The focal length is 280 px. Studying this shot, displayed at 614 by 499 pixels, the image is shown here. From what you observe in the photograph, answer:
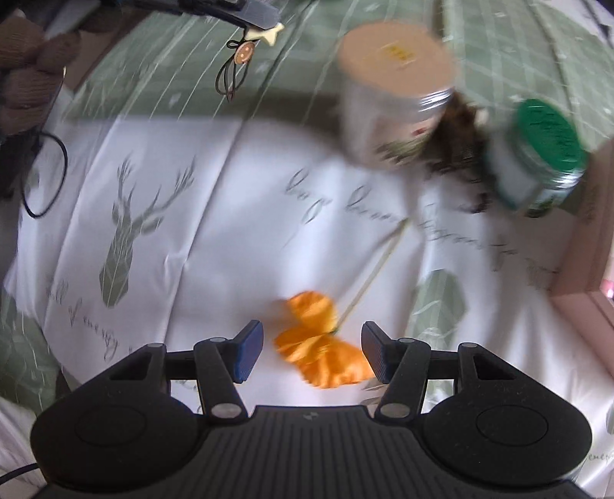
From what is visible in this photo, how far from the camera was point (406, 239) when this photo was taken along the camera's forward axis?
0.694ft

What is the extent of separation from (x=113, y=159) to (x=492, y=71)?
0.459 m

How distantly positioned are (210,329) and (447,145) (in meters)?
0.246

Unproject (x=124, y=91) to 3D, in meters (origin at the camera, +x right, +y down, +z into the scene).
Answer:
(-0.269, -0.242, 0.293)

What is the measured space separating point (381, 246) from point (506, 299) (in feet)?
0.378

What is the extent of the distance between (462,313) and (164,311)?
24.9 cm

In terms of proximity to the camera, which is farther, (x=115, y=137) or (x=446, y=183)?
(x=115, y=137)

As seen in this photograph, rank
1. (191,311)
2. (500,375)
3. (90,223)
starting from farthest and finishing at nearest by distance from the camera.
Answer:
1. (90,223)
2. (191,311)
3. (500,375)

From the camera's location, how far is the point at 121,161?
0.266 metres

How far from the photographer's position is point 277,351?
208 millimetres

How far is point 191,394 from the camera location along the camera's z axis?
0.205 meters

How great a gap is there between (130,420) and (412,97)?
0.589 ft

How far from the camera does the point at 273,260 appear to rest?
22.2cm

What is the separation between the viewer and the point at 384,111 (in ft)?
0.484

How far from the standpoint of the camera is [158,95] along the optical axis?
276 millimetres

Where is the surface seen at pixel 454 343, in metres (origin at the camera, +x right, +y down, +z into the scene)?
(0.110, 0.065, 0.193)

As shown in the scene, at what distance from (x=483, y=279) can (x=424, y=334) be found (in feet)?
0.219

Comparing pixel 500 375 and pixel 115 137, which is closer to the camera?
pixel 500 375

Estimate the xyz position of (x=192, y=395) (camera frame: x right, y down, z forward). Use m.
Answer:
(-0.100, 0.114, 0.205)

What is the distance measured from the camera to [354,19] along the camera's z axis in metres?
0.255

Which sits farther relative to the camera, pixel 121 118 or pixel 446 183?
pixel 121 118

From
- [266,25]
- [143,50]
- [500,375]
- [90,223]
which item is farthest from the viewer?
[143,50]

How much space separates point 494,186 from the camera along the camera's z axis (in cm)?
19.0
